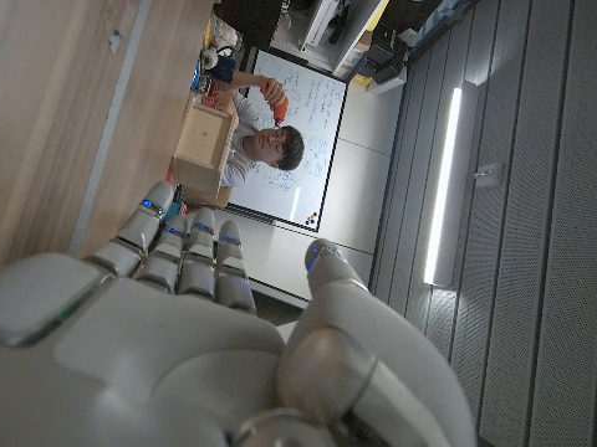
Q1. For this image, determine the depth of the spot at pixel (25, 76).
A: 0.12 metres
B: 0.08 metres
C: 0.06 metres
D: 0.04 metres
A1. A

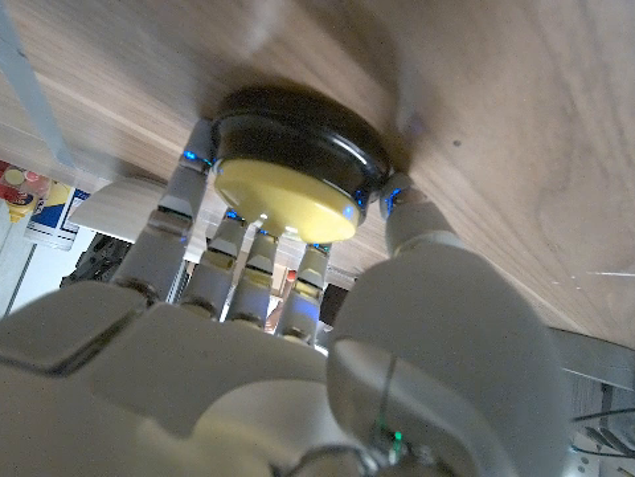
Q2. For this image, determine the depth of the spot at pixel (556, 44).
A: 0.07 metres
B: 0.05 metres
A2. A

